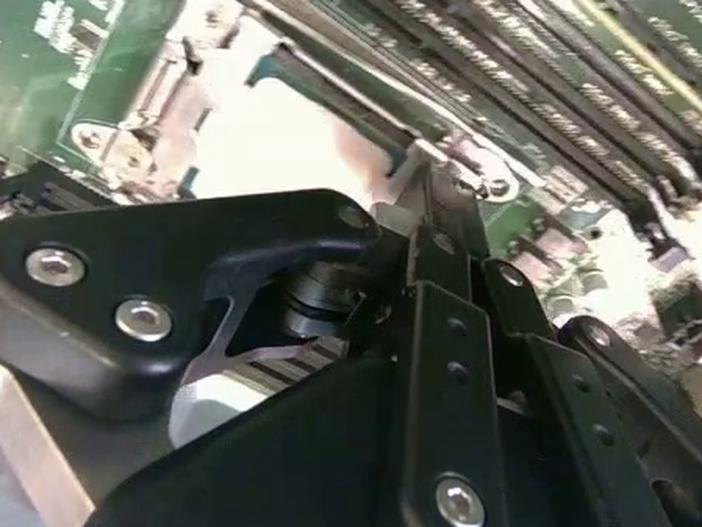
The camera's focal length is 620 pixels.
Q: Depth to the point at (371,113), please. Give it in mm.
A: That's 151 mm.
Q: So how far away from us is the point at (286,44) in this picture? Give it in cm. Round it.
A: About 14 cm from the camera.
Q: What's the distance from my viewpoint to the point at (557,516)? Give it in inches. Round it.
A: Estimated at 3 in.
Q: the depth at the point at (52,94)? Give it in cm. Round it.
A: The camera is 16 cm from the point at (52,94).
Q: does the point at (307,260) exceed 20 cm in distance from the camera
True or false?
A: false
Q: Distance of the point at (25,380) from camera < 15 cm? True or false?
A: true
